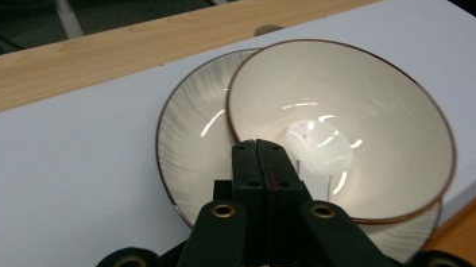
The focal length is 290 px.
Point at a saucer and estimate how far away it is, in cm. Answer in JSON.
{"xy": [193, 143], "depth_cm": 20.4}
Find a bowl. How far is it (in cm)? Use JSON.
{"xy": [347, 124], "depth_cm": 18.6}
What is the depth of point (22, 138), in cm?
20.6
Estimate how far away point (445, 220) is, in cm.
18.6
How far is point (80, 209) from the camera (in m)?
0.181
